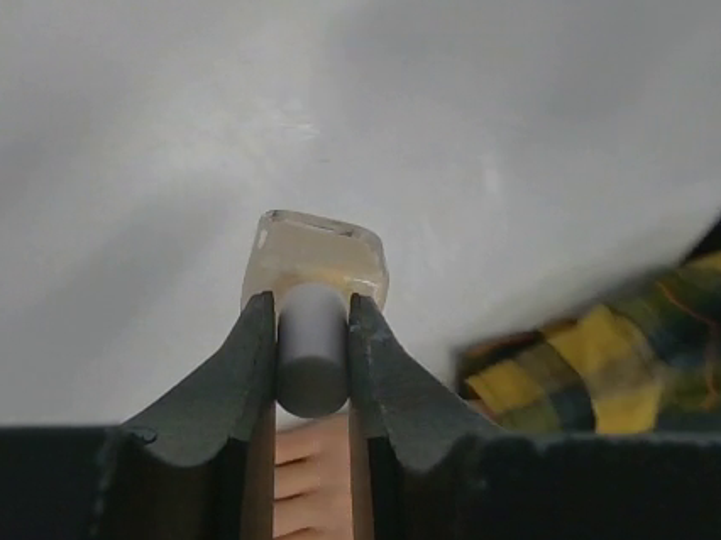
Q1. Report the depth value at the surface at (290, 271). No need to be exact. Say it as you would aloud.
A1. fifteen centimetres

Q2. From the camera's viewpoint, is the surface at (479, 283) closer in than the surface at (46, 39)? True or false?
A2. false

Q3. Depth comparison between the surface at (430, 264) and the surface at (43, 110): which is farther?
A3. the surface at (430, 264)

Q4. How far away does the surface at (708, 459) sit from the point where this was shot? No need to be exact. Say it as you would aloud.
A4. four centimetres

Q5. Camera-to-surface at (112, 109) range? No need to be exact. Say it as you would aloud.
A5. thirty-one centimetres

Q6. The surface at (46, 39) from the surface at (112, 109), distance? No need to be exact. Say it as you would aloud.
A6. four centimetres

